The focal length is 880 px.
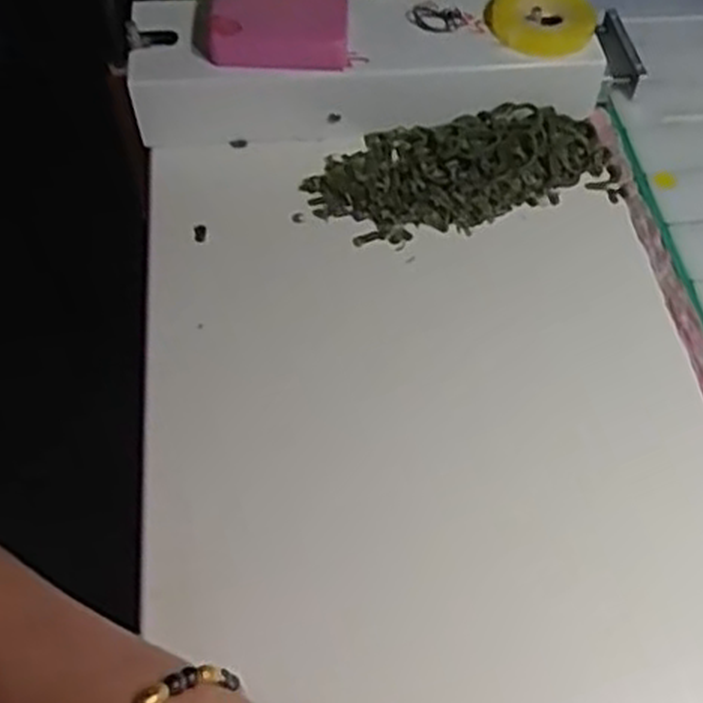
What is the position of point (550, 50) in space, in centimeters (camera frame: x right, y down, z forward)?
(11.0, -16.6, 47.2)

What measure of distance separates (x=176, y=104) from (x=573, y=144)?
0.710ft

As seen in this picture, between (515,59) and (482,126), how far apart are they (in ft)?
0.13

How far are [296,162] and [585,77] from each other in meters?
0.17

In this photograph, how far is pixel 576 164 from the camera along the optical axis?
48.0cm

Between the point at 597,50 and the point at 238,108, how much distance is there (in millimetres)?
199

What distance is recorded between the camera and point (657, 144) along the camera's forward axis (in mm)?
484

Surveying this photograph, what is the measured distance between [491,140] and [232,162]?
147 millimetres

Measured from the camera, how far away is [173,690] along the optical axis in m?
0.25

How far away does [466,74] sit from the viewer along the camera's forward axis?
475 mm

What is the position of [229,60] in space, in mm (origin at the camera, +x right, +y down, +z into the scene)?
(-63, -153, 468)

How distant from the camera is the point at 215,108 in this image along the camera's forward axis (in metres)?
0.48

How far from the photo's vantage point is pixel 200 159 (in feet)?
1.65

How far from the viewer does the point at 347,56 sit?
18.17 inches

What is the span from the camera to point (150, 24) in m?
0.50

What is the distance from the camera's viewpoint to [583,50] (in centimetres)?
47.2

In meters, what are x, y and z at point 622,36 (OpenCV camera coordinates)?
(0.166, -0.193, 0.520)
